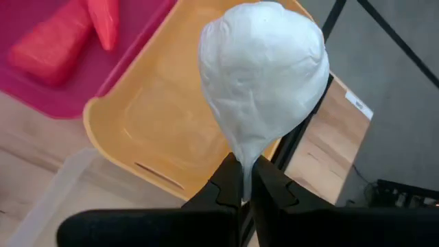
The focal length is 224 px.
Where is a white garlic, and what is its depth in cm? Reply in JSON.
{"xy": [264, 69], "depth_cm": 7.9}
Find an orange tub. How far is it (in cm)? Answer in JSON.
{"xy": [158, 130], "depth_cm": 23.3}
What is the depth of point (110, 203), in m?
0.219
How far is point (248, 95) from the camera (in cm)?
8.4
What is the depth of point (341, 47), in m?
1.464
